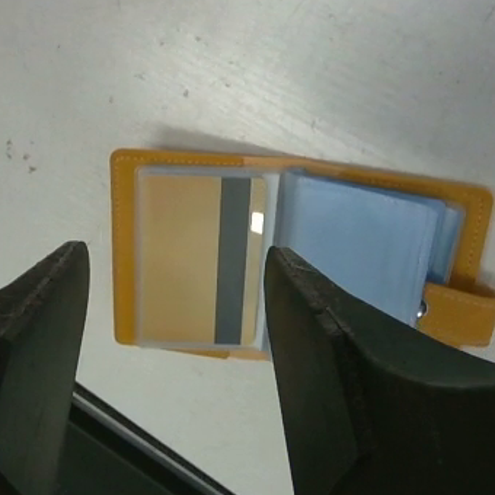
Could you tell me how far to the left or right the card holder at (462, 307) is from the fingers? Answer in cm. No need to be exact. right by 11 cm
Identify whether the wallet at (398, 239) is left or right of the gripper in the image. right
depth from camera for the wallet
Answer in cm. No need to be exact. 22 cm
